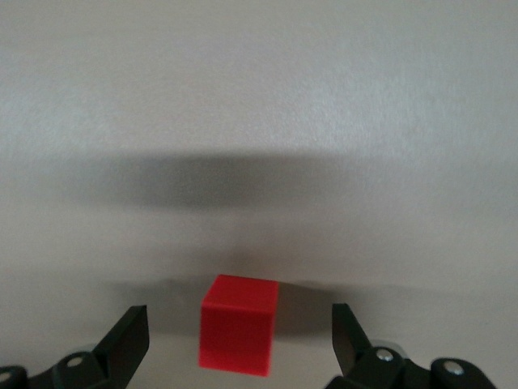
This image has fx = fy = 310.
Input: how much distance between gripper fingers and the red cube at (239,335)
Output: 2.2 centimeters
